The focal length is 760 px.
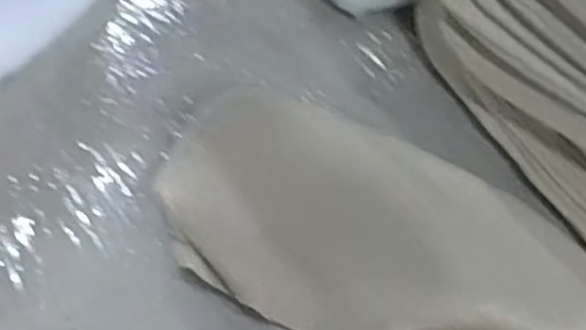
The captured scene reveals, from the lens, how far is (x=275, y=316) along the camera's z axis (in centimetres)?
73.7

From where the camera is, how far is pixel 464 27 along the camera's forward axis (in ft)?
2.529

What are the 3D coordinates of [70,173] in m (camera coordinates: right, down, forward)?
(-0.245, 0.008, 0.813)

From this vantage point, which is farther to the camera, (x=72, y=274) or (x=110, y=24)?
(x=110, y=24)

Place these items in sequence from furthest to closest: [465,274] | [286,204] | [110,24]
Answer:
[110,24] → [286,204] → [465,274]

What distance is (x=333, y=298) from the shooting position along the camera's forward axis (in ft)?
2.420

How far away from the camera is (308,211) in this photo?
78.3cm

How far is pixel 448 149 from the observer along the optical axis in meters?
0.890

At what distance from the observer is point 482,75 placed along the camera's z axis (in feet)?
2.573

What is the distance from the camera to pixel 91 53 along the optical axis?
900 millimetres

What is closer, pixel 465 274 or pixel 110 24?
pixel 465 274

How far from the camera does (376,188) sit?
77.6cm

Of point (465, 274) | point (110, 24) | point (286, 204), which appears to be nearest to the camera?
point (465, 274)

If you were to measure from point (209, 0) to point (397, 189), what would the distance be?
1.203ft

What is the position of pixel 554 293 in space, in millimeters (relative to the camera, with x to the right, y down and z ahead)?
(252, 126, 756)

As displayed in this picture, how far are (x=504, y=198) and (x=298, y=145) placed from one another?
0.226 m

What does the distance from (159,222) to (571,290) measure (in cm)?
42.2

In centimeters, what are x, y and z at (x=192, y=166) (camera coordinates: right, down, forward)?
(-11.0, 0.2, 82.1)

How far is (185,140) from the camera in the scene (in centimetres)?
84.8

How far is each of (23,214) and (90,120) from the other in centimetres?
13.7

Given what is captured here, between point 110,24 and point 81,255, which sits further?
point 110,24

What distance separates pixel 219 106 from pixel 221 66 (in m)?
0.060

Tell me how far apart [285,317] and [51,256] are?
24.9 cm
